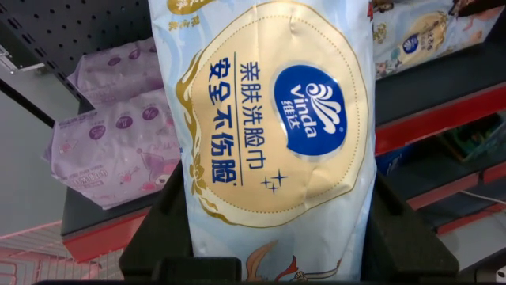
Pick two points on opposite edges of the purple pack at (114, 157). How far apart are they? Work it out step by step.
True span: about 11.8 cm
Edge pixels: (99, 110), (129, 200)
Span in pixels = sqrt((129 - 99)^2 + (200 - 110)^2) = 95 px
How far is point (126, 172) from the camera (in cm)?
29.4
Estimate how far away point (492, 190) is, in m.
0.986
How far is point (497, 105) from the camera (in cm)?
38.2
